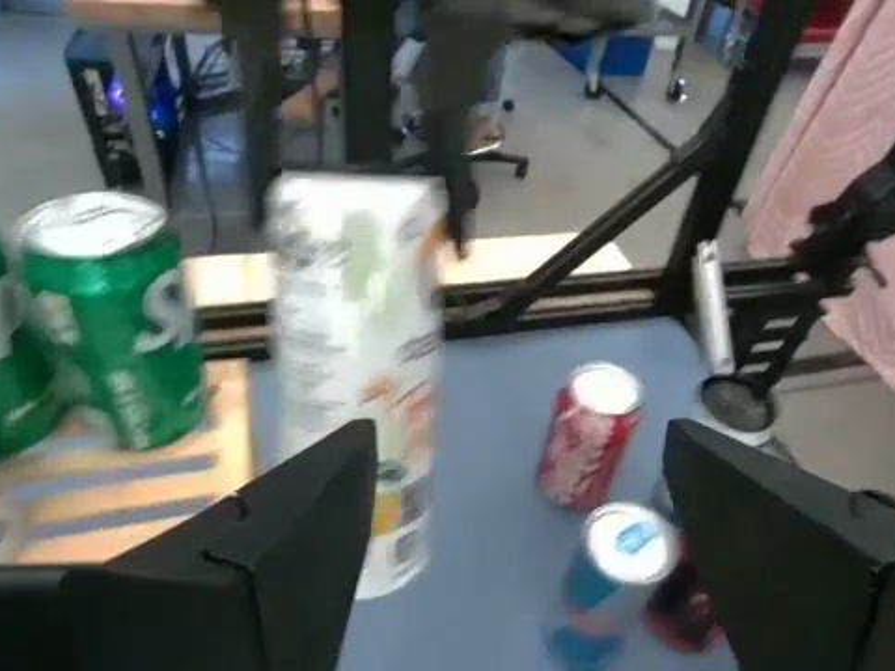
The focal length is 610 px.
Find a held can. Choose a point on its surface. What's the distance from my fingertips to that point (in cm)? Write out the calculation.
Where the fingertips would meet: pixel (521, 446), depth ≈ 11.0 cm
Held can: pixel (358, 375), depth ≈ 19.9 cm
Ahead = object depth - fingertip depth = 19.9 - 11.0 = 8.9 cm
Right of the fingertips ≈ -4.5 cm
Down from the fingertips ≈ -0.8 cm
Straight-line distance = sqrt(ahead^2 + right^2 + down^2) = sqrt(8.9^2 + (-4.5)^2 + (-0.8)^2) = 10.0 cm
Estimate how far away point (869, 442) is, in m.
1.736
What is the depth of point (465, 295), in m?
0.664
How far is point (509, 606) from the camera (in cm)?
44.5
